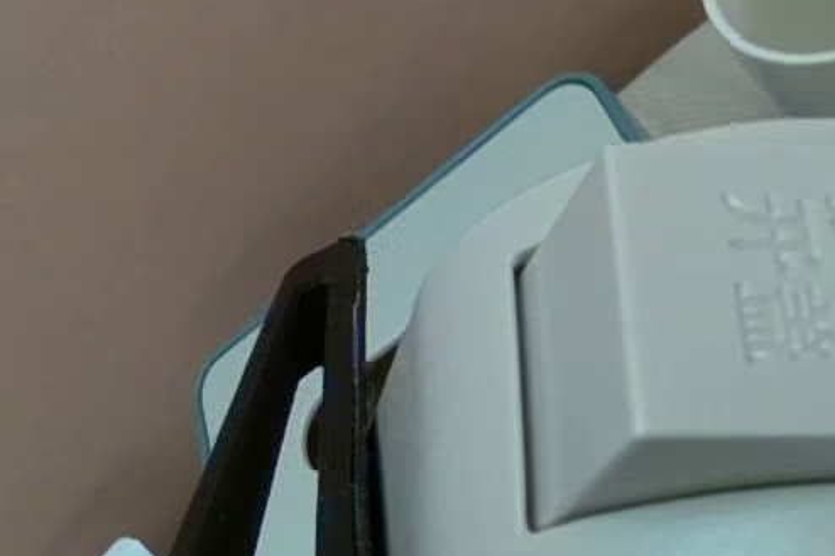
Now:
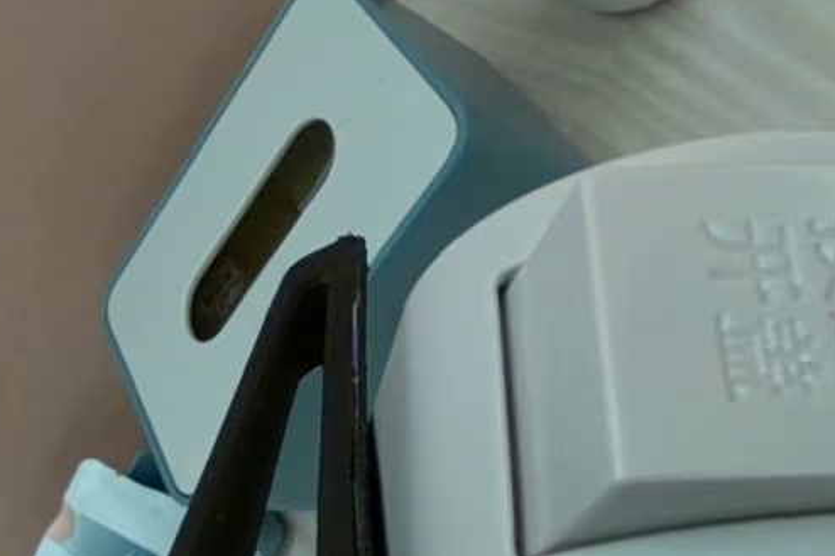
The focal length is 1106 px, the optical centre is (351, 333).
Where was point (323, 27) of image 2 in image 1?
[564, 145]
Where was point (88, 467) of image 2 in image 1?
[125, 546]
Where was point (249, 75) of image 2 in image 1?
[451, 169]
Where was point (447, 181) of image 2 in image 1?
hidden
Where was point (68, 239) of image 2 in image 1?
[175, 282]
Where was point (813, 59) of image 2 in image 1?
out of view
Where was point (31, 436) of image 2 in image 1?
[66, 482]
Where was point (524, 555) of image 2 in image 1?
on the gripper
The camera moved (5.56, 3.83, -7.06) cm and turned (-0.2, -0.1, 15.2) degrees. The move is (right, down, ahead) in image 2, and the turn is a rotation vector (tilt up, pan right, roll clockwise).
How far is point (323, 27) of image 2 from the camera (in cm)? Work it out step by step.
In image 1: (564, 145)
Lens distortion: small
Corrected for the turn = (564, 145) rotated by (0.2, 0.1, -15.2) degrees = (509, 91)
Shift in x = 509 - 323 = 186 px
Pixels from centre = 509 - 351 = 158 px
Depth = (focal length * move right - pixels from centre * move ahead) / shift = (1106 * 5.56 - 158 * (-7.06)) / 186 = (6149.36 - (-1115.48)) / 186 = 7264.84 / 186 = 39.1 cm
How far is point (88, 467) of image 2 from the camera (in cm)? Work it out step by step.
In image 1: (125, 546)
Lens distortion: small
Corrected for the turn = (125, 546) rotated by (0.2, 0.1, -15.2) degrees = (190, 593)
Shift in y = 593 - 467 = 126 px
Pixels from centre = 593 - 333 = 260 px
Depth = (focal length * move down - pixels from centre * move ahead) / shift = (1106 * 3.83 - 260 * (-7.06)) / 126 = (4235.98 - (-1835.6)) / 126 = 6071.58 / 126 = 48.2 cm
